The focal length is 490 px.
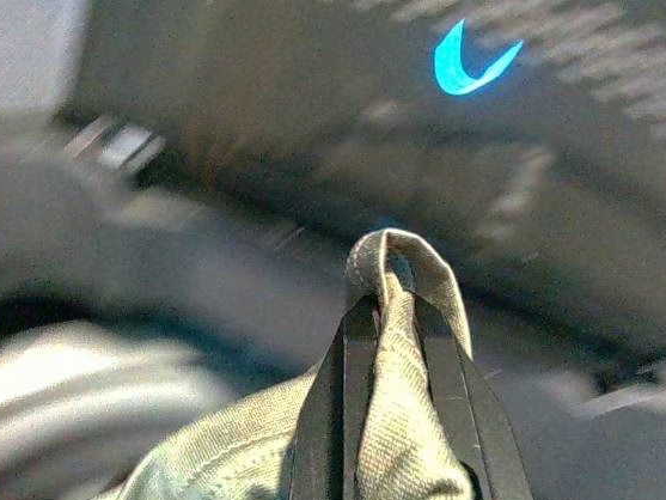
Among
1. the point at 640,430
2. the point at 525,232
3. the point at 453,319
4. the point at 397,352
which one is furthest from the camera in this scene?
the point at 525,232

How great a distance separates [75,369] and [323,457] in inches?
12.10

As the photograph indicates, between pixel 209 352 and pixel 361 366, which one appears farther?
pixel 209 352

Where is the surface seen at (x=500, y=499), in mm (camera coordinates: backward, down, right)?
(-63, 32, 22)

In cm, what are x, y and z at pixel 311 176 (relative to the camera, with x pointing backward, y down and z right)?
(-29.4, -4.5, -1.3)

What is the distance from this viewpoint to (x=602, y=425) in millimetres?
241

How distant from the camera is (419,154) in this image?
0.902ft

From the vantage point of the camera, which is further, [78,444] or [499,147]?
[78,444]

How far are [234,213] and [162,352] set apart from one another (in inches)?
4.70

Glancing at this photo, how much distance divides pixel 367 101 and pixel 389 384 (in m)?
0.226

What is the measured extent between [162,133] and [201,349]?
145mm

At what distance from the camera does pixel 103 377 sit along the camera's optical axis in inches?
12.83

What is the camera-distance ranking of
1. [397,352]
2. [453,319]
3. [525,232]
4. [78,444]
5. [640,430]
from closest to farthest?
1. [397,352]
2. [453,319]
3. [640,430]
4. [525,232]
5. [78,444]

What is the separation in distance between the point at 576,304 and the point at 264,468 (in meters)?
0.229

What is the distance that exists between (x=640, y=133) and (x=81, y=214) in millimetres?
309

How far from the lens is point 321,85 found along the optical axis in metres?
0.278

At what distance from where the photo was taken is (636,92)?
237mm

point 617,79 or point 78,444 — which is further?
point 78,444

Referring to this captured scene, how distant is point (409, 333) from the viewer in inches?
3.43

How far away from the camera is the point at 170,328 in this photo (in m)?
0.325

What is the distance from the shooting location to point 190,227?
28.4 centimetres

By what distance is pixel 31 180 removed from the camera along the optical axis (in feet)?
0.891

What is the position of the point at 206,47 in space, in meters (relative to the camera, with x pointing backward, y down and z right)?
(-0.284, -0.120, -0.075)
